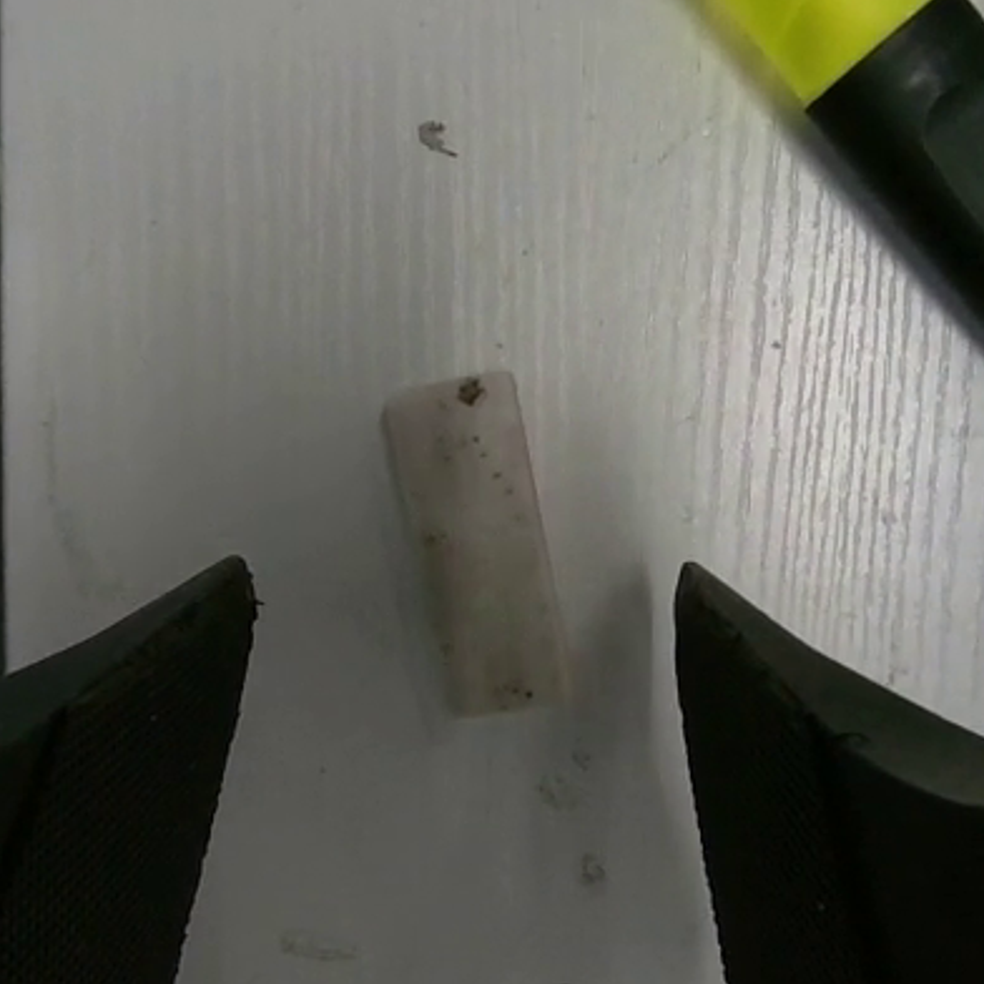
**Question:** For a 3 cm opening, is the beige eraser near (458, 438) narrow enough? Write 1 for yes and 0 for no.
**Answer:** 1

